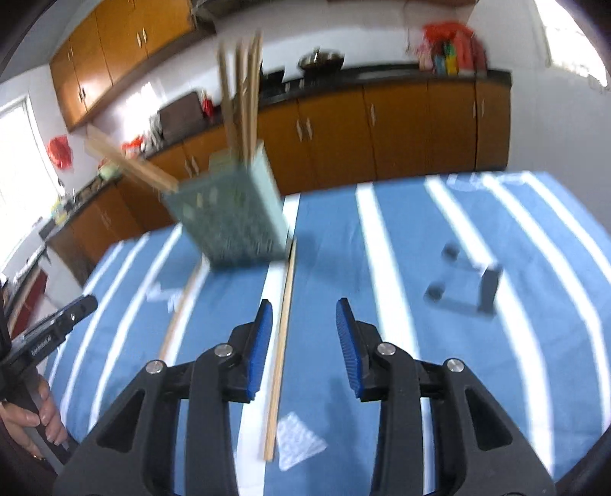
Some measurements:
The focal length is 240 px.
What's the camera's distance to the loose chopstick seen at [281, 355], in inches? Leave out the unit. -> 8.1
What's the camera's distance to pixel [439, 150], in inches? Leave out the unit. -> 49.8
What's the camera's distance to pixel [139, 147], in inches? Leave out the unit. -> 63.4
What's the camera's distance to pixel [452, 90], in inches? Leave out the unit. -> 38.6
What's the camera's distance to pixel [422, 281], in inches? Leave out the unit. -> 9.1
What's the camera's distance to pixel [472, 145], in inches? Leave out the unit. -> 47.4
